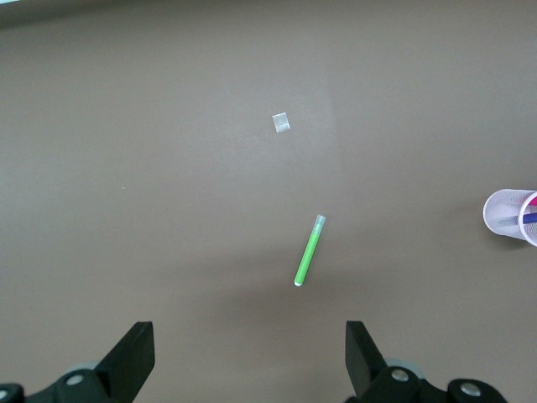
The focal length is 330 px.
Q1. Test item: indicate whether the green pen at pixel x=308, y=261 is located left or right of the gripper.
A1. right

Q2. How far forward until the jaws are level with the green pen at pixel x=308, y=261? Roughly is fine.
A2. ~40cm

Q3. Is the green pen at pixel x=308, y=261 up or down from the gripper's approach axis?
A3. down

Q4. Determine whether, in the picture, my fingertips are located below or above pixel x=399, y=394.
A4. above

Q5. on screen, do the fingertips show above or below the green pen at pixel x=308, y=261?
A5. below

